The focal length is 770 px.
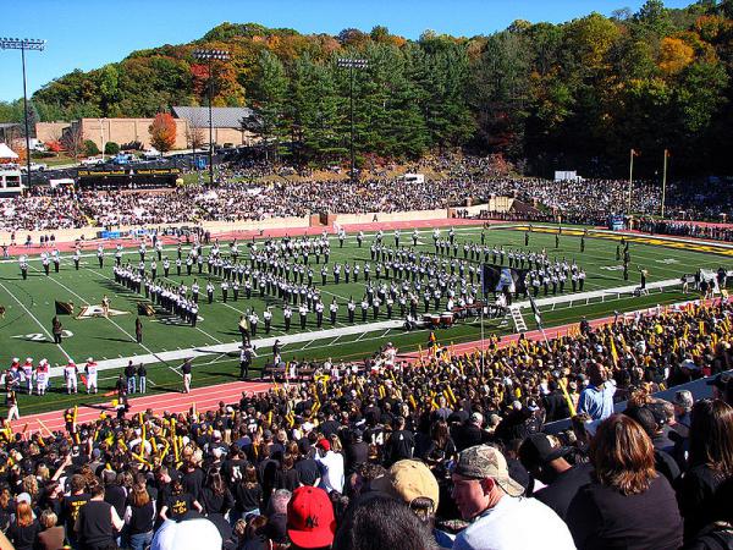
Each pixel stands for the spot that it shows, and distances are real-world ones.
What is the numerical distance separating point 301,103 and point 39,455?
230ft

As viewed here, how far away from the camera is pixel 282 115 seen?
79.5 meters

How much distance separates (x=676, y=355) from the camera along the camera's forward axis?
1413 cm

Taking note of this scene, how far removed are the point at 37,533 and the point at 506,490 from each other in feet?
14.8

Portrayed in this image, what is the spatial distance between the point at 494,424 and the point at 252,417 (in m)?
5.74

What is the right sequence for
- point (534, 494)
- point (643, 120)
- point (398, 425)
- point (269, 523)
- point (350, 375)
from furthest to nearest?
point (643, 120) → point (350, 375) → point (398, 425) → point (269, 523) → point (534, 494)

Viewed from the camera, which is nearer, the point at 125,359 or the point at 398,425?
the point at 398,425

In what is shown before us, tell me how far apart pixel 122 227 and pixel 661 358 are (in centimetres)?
4380

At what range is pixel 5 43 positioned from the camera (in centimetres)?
5578

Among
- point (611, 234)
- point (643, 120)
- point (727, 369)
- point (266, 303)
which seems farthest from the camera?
point (643, 120)

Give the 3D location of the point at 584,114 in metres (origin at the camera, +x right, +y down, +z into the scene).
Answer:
(22.49, -16.57, 79.19)

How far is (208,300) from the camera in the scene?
32.3 meters

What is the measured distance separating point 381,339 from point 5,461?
15.9 metres

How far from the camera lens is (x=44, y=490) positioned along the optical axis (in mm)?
8328

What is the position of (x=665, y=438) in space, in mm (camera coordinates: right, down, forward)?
(2220, 1212, 5707)

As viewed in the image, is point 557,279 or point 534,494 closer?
point 534,494

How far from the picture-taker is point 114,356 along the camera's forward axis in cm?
2452

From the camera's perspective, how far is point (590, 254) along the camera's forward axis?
145 feet

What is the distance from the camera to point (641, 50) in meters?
77.9

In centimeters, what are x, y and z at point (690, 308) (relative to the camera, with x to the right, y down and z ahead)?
(975, 101, 2308)

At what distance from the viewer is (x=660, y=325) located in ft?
63.2

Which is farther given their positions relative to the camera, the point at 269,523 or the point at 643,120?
the point at 643,120

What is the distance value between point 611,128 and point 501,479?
253ft
